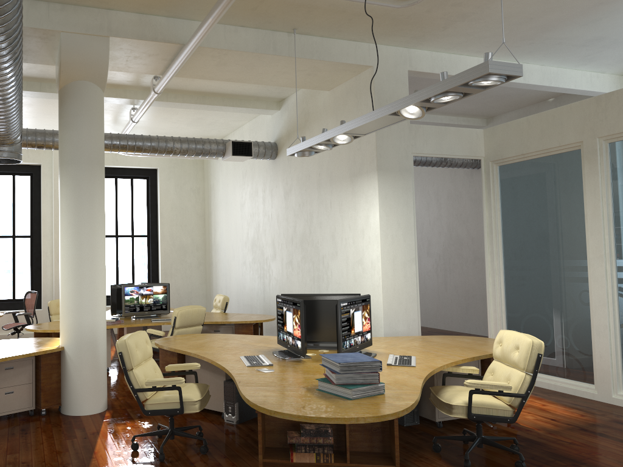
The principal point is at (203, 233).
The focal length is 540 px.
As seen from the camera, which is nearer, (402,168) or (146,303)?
(402,168)

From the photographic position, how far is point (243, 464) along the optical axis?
4.38 m

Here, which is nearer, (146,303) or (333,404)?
(333,404)

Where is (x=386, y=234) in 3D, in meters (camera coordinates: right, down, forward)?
(2.35, 0.01, 6.92)

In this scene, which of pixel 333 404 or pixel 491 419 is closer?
pixel 333 404

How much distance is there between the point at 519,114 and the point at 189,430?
900 centimetres

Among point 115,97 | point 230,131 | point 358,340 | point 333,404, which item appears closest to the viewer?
point 333,404

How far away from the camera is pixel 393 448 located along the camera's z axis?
11.1 feet

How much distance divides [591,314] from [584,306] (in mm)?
147

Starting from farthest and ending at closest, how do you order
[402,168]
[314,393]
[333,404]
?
1. [402,168]
2. [314,393]
3. [333,404]

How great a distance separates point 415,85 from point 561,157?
2.83 m

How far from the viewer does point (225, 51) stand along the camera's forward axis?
6406mm

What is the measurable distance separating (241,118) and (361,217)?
417cm

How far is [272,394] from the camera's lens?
3.67 m

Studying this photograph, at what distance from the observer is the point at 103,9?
5.91 metres

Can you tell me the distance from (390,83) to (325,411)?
17.1ft

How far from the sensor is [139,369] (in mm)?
4670

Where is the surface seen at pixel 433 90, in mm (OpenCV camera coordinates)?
(1758, -1091, 4127)

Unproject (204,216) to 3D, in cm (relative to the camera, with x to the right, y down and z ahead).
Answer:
(3, -42, 1348)

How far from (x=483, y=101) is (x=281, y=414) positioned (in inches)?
344

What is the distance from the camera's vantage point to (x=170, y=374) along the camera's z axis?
16.8ft

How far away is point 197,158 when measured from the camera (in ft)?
40.7

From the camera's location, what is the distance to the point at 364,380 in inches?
141
